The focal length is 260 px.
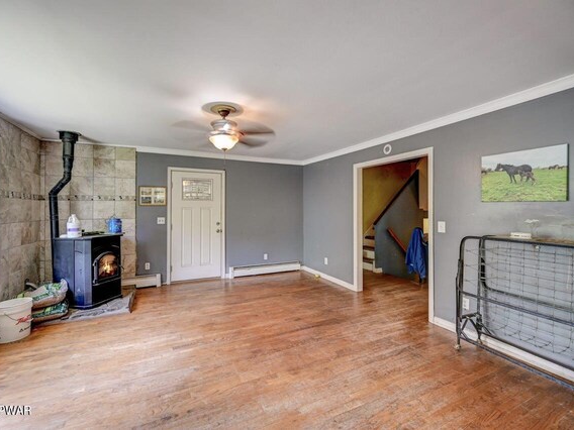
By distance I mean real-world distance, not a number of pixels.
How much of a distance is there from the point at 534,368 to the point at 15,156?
560cm

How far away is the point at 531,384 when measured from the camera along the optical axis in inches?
82.0

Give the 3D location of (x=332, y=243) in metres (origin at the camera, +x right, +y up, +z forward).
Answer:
(0.83, -0.53, 4.85)

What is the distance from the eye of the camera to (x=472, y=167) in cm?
276

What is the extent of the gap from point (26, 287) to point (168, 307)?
1.79 metres

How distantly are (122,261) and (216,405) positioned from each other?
3.36 metres

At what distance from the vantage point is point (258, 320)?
10.3 feet

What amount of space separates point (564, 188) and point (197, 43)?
9.53 ft

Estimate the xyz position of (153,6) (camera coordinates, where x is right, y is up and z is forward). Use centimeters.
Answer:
(-67, 104, 131)

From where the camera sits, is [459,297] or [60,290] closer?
[459,297]

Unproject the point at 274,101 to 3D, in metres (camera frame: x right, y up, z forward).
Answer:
(-0.12, 1.07, 2.49)

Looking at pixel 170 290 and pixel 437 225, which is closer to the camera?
pixel 437 225

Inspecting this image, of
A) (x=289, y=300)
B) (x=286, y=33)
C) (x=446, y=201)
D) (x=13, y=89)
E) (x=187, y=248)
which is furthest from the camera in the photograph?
(x=187, y=248)

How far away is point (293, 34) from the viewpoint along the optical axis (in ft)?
5.06

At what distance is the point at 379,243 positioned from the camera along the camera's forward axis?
5597 millimetres

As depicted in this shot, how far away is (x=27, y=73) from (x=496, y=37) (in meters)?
3.24

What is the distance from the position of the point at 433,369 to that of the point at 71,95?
156 inches

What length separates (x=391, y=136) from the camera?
362 cm

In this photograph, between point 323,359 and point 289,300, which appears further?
point 289,300

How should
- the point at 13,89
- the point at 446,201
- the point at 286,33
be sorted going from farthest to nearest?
the point at 446,201, the point at 13,89, the point at 286,33

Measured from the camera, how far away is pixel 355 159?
4315mm

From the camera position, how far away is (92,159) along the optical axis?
4089 mm

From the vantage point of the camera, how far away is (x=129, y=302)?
3.53 metres
